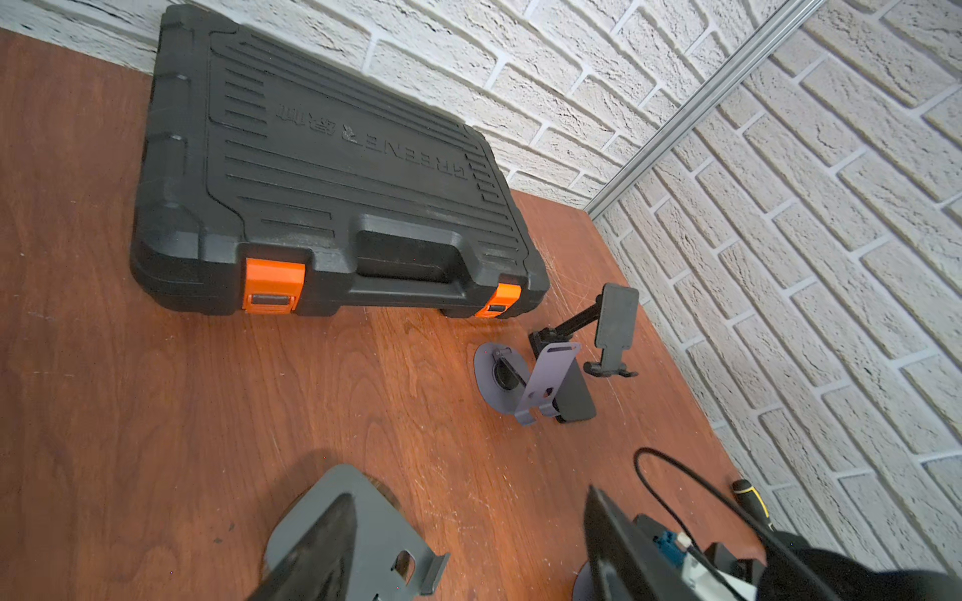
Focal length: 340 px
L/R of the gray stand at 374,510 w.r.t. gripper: left
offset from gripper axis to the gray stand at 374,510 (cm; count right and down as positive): -6.8, 12.9
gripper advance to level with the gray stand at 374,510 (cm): 8.5
